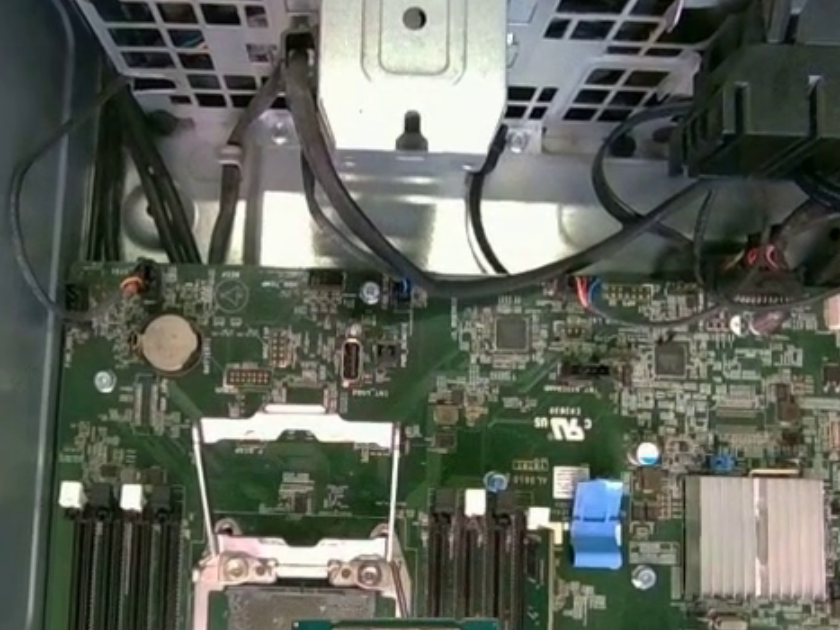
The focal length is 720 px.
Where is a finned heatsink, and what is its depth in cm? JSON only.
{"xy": [754, 539], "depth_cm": 24.2}
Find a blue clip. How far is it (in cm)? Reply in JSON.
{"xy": [598, 519], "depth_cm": 25.0}
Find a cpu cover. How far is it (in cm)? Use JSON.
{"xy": [339, 431], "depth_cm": 25.6}
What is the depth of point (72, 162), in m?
0.262
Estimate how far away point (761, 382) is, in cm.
25.8
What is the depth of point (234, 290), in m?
0.260
